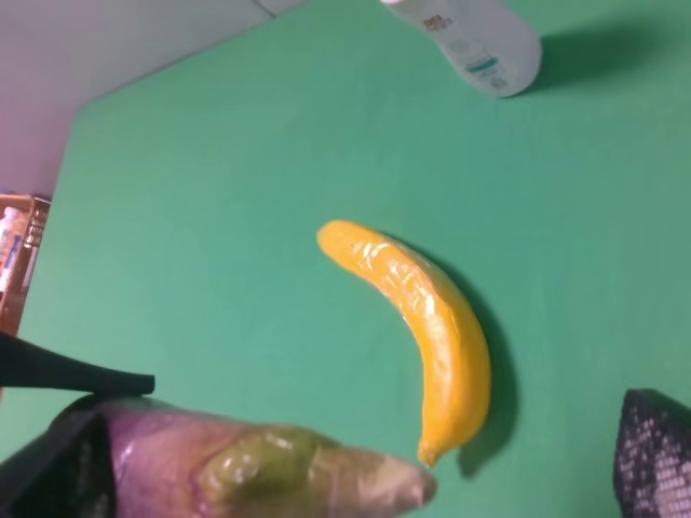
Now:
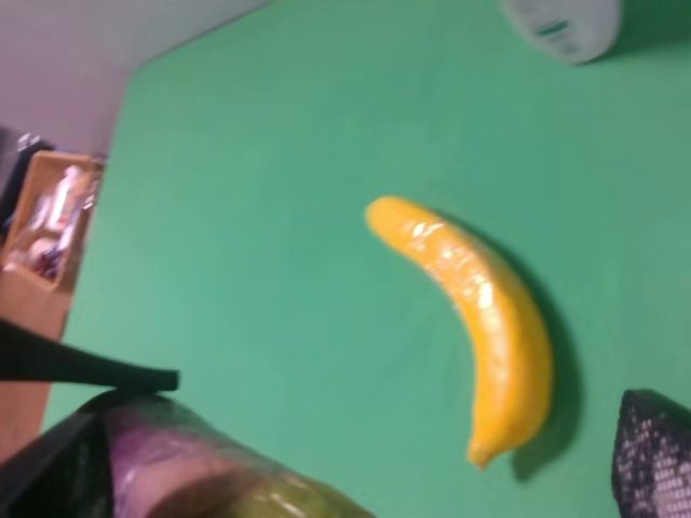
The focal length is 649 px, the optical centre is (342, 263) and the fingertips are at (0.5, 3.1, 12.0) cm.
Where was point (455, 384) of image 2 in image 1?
[404, 393]
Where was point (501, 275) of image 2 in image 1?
[442, 288]
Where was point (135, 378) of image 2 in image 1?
[119, 380]
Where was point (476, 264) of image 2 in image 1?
[420, 279]
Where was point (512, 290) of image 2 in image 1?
[452, 301]
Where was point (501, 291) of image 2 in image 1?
[443, 302]
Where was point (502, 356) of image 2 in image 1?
[446, 361]
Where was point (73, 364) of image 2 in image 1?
[63, 369]
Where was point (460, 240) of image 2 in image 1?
[405, 257]
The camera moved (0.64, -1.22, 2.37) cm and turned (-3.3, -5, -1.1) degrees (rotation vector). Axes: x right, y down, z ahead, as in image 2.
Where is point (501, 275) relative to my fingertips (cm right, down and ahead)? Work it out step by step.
Same point in image 1: (442, 288)
Lens distortion: small
With the camera's turn undone = (442, 288) rotated by (3.3, 5, 1.1) degrees = (501, 253)
Shift in y = 253 - 275 = -22 px
Pixels from centre = 253 - 263 = -10 px
Depth = (focal length * move down - pixels from centre * move ahead) / shift = (649 * (-1.22) - (-10) * 2.37) / (-22) = (-791.78 - (-23.7)) / (-22) = -768.08 / (-22) = 34.9 cm
Right of the camera = (x - centre x) * depth / focal length = (501 - 342) * 34.9 / 649 = 8.6 cm
Down from the camera = (y - centre y) * depth / focal length = (275 - 263) * 34.9 / 649 = 0.6 cm
From the fingertips = (right, down, depth) - fingertips = (8.6, 0.6, 34.9) - (0.5, 3.1, 12.0) = (8.1, -2.5, 22.9) cm
Between the fingers? no
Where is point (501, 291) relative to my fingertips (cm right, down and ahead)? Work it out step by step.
Same point in image 1: (443, 302)
Lens distortion: small
With the camera's turn undone = (443, 302) rotated by (3.3, 5, 1.1) degrees = (501, 267)
Shift in y = 267 - 291 = -24 px
Pixels from centre = 267 - 263 = 4 px
Depth = (focal length * move down - pixels from centre * move ahead) / shift = (649 * (-1.22) - 4 * 2.37) / (-24) = (-791.78 - 9.48) / (-24) = -801.26 / (-24) = 33.4 cm
Right of the camera = (x - centre x) * depth / focal length = (501 - 342) * 33.4 / 649 = 8.2 cm
Down from the camera = (y - centre y) * depth / focal length = (291 - 263) * 33.4 / 649 = 1.4 cm
From the fingertips = (right, down, depth) - fingertips = (8.2, 1.4, 33.4) - (0.5, 3.1, 12.0) = (7.7, -1.7, 21.4) cm
Between the fingers? no
